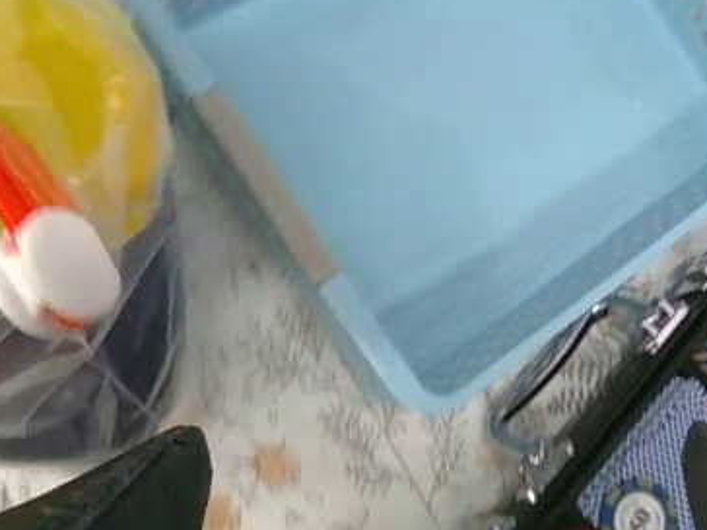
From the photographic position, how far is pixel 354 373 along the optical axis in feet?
1.26

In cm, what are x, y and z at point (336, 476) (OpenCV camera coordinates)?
(-0.7, 9.5, 37.1)

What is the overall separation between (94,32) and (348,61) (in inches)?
11.21

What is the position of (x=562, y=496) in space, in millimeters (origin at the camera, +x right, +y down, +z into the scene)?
(91, 101, 352)

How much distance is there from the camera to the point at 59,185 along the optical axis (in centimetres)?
13.5

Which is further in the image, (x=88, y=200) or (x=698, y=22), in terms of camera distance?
(x=698, y=22)

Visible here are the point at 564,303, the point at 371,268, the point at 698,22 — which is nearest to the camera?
the point at 564,303

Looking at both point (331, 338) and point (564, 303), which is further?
point (331, 338)

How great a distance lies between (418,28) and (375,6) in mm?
24

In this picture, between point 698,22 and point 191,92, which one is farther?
point 698,22

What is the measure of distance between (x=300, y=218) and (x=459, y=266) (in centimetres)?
11.9

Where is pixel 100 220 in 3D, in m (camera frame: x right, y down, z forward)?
(-0.040, -0.007, 0.141)

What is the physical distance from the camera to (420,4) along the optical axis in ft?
1.44

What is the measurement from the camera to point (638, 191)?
44.6 centimetres

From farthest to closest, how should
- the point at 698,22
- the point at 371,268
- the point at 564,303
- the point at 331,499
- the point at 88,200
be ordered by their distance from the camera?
the point at 698,22, the point at 371,268, the point at 331,499, the point at 564,303, the point at 88,200

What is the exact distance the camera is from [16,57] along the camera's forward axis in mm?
140

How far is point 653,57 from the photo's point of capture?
469 millimetres

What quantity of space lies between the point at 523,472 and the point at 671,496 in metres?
0.08

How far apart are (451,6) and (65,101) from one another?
13.20 inches

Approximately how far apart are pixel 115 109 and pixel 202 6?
26.5 centimetres

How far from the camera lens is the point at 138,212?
0.15 m

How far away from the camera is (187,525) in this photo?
0.14 metres

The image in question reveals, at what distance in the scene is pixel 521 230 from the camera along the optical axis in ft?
1.39
